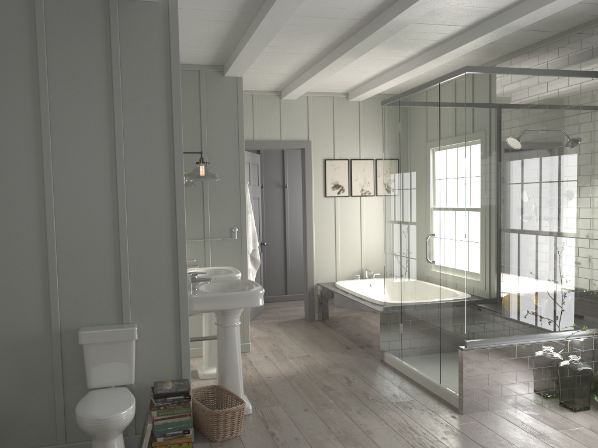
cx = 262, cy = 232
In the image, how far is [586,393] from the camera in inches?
139

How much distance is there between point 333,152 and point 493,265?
3067 millimetres

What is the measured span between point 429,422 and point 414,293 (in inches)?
42.8

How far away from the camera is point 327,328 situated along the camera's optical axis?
5955 mm

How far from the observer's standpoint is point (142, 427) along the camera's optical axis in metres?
3.16

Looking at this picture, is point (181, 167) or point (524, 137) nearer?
point (181, 167)

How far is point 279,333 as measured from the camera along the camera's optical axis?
5.80m

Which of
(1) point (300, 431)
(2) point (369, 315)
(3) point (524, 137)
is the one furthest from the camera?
(2) point (369, 315)

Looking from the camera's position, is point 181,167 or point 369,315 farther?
point 369,315

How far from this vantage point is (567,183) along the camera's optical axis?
12.1ft

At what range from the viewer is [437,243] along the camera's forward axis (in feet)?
12.6

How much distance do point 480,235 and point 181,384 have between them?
87.3 inches

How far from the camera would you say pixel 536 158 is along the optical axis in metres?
3.61

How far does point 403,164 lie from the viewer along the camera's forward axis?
428 cm

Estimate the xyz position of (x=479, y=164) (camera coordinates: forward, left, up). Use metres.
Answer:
(3.50, -1.47, 0.46)

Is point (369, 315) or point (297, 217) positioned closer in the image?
point (369, 315)

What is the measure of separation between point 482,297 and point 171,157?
2.30 m

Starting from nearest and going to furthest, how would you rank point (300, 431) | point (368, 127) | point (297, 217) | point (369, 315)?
1. point (300, 431)
2. point (369, 315)
3. point (368, 127)
4. point (297, 217)

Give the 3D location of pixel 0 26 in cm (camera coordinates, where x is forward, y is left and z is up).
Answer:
(285, 145, 114)

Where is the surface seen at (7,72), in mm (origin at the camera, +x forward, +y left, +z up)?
(2871, 1421, 888)

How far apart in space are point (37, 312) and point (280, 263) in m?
4.86

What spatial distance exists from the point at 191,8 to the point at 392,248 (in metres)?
2.54

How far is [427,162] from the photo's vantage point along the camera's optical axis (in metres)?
3.94
